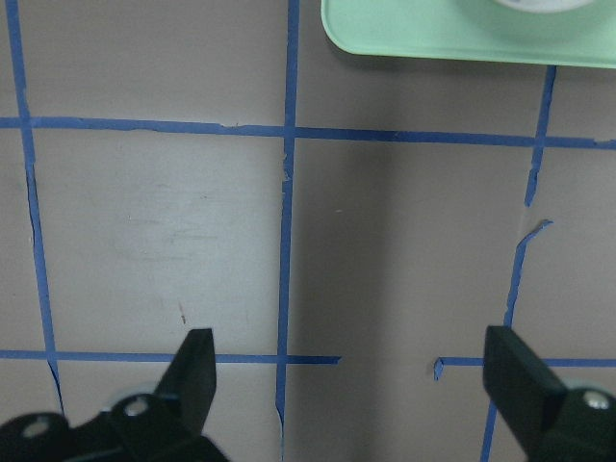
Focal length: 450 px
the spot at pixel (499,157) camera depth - 43.3 cm
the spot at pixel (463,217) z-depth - 44.8 cm
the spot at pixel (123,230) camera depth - 43.6 cm
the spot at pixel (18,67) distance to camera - 39.5 cm
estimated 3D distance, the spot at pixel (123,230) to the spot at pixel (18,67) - 16.8 cm
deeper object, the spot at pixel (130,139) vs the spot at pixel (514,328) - the spot at pixel (514,328)
